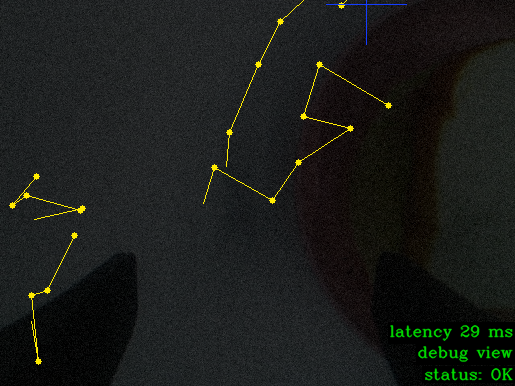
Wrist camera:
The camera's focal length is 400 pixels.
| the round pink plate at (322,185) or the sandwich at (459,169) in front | The sandwich. |
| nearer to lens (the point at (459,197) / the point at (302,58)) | The point at (459,197). |
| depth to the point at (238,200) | 236mm. |
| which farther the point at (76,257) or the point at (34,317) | The point at (76,257). |
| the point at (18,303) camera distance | 224mm. |
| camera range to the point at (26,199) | 225mm. |
